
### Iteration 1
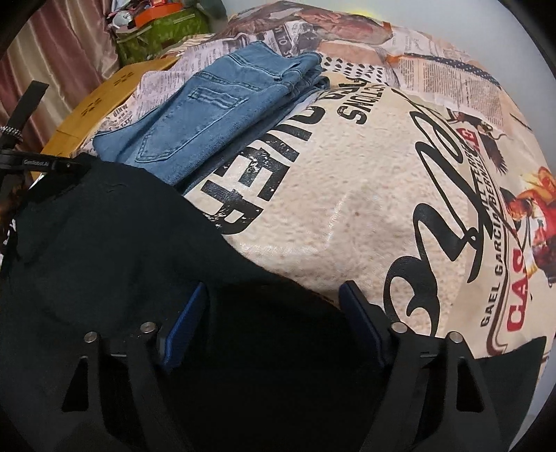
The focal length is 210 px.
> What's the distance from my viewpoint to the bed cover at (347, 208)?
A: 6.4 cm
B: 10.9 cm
B
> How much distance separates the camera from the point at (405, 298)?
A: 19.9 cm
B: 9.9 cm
B
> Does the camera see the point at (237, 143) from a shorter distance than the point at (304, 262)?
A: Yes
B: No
B
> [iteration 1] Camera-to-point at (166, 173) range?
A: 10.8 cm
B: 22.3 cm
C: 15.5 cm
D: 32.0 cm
C

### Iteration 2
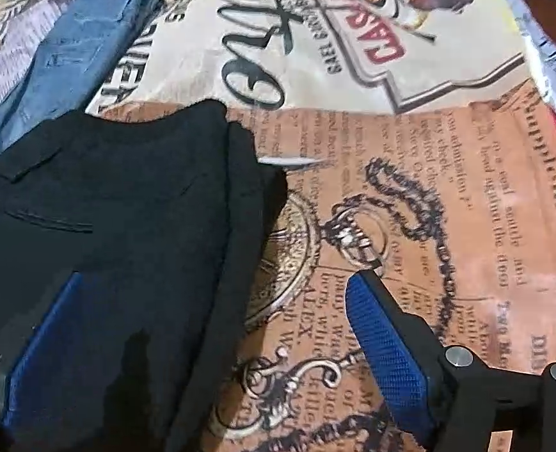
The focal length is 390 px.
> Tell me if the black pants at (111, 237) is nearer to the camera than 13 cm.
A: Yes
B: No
B

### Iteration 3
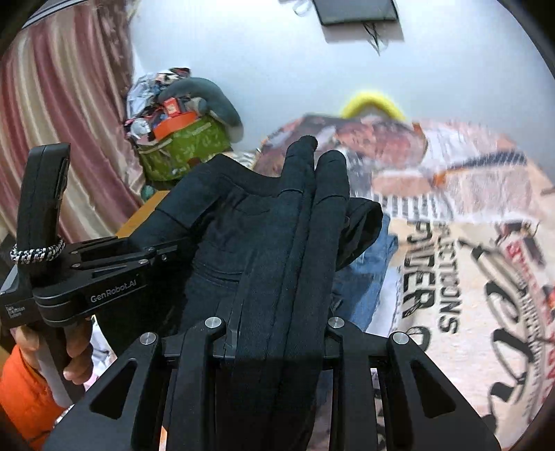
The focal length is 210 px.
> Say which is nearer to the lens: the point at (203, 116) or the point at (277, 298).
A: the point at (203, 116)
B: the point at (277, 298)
B
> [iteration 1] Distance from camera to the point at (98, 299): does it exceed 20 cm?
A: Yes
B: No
B
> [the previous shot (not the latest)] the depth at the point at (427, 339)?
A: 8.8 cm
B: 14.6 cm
A
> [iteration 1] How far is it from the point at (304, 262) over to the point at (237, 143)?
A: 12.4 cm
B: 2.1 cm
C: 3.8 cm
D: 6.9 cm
A
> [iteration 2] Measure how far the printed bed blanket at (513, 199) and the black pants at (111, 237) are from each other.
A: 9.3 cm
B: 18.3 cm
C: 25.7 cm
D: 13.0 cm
C
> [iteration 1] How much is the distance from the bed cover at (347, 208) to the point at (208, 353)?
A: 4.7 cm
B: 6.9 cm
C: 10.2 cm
C
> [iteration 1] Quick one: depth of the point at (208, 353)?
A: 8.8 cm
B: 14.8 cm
A
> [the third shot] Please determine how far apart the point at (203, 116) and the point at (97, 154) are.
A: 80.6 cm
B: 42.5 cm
A
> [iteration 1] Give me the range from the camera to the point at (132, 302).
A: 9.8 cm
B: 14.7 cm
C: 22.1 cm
A
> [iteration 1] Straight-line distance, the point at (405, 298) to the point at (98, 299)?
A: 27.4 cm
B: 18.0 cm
B
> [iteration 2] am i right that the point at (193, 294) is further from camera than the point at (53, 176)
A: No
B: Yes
A
